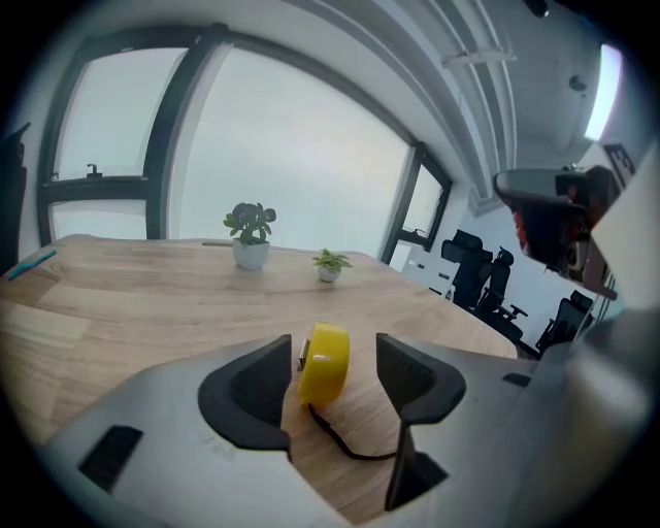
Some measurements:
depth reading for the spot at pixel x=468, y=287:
130.2 centimeters
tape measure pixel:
x=325, y=363
